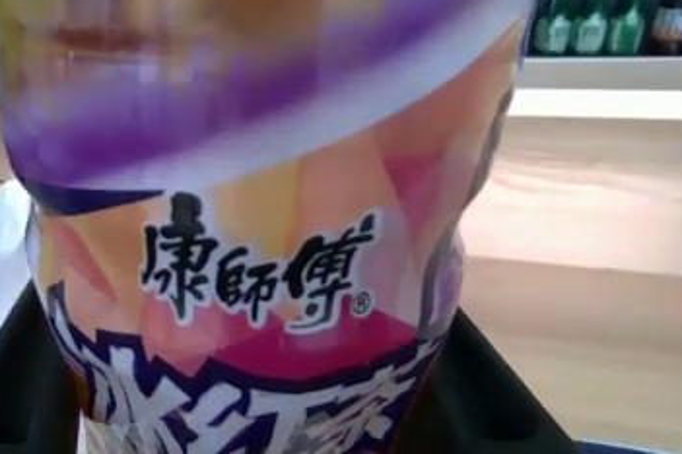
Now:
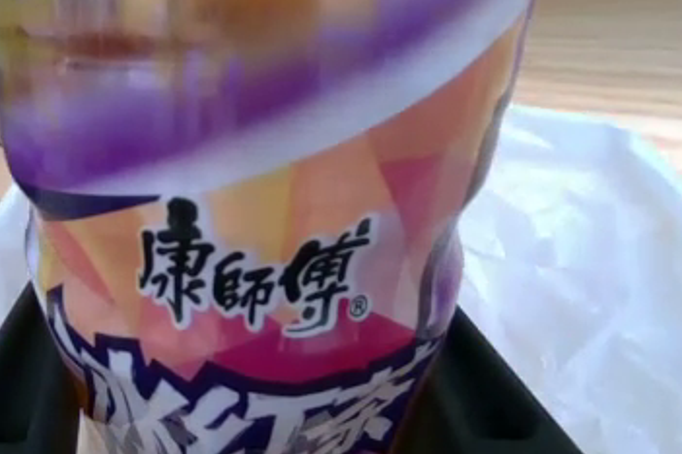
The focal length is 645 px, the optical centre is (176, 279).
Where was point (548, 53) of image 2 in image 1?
hidden
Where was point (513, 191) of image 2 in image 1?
hidden
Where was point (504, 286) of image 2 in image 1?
hidden
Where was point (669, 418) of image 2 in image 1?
hidden
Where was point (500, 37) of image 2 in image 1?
on the gripper
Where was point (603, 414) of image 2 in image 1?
hidden
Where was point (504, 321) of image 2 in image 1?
hidden
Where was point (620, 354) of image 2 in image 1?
hidden
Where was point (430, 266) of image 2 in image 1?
on the gripper
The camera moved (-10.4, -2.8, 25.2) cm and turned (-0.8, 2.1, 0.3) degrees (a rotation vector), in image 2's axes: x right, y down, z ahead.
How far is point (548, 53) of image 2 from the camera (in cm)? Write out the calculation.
In image 1: hidden, so can't triangulate
Depth by eye: about 35.0 cm
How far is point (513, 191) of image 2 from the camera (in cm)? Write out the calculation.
In image 1: hidden, so can't triangulate
Depth by eye: about 18.2 cm
